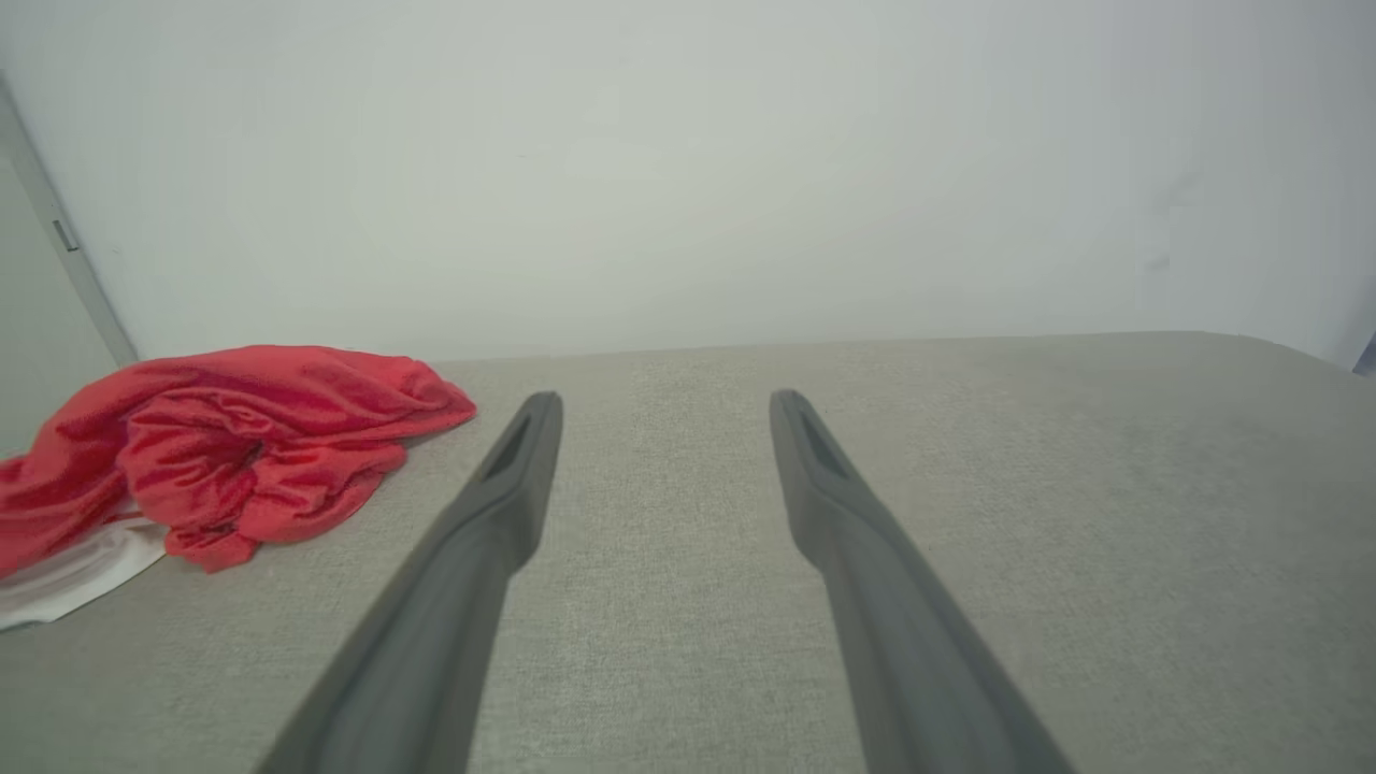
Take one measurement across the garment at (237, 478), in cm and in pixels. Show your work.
Physical size ≈ 11.1 cm
Edges: (234, 350), (239, 563)
Size in pixels = √((239 - 234)² + (563 - 350)²) = 213 px
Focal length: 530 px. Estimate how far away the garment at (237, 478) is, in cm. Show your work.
Depth = focal length × physical size / size in pixels = 530 × 11.1 / 213 = 27.6 cm
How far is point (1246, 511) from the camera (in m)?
0.281
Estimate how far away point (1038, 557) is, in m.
0.258
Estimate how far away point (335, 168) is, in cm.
56.5
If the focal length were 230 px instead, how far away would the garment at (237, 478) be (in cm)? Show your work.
Depth = focal length × physical size / size in pixels = 230 × 11.1 / 213 = 12.0 cm
